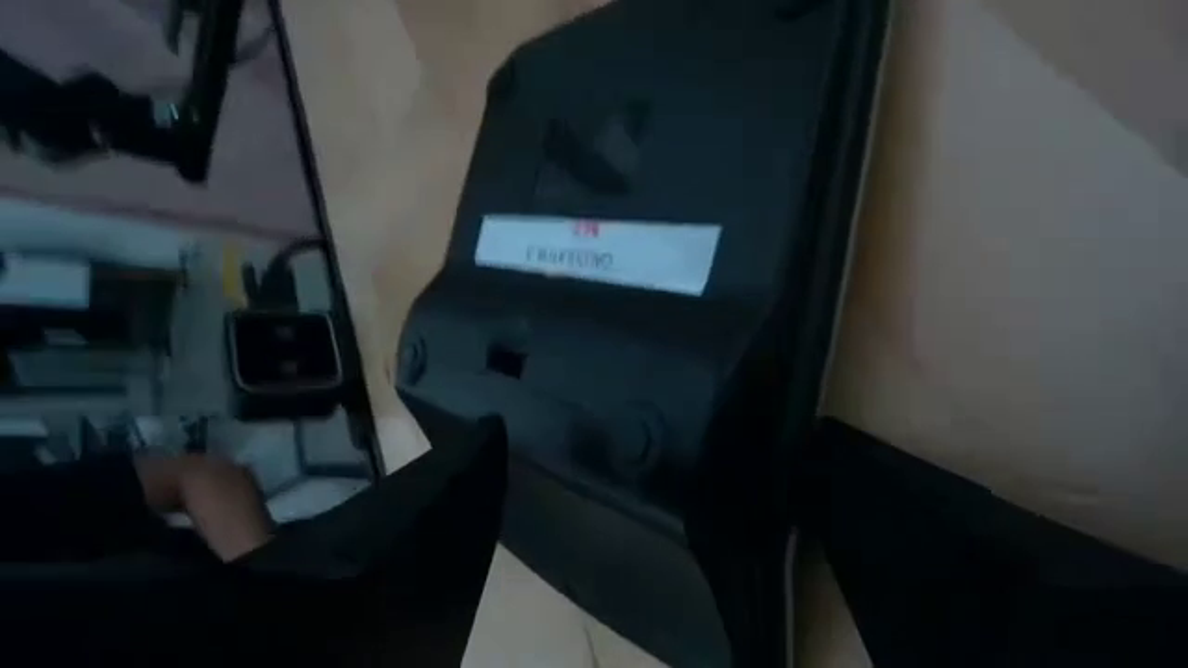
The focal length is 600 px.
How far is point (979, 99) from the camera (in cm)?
8.8
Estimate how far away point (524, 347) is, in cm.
12.0
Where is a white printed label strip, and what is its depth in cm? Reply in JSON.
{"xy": [654, 256], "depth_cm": 10.7}
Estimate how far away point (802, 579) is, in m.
0.11
